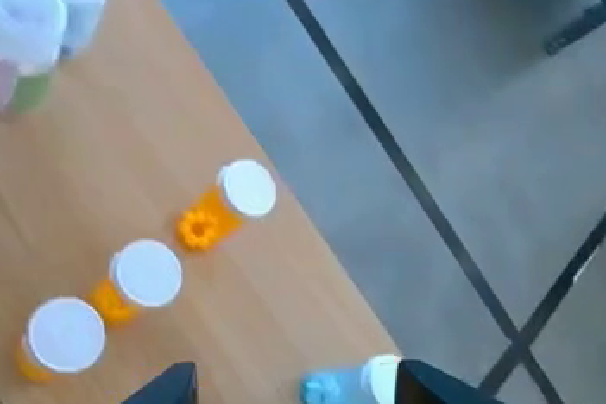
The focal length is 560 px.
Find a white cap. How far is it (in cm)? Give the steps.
Location: (66, 337)
Edge pixels: (26, 334), (104, 334)
Apparent size = 104 - 26 = 78 px
Physical size ≈ 2.6 cm
Distance from the camera = focal length * physical size / apparent size = 560 * 2.6 / 78 = 18.7 cm
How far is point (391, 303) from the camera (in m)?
1.711
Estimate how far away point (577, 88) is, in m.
2.634
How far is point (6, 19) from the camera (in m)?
0.210
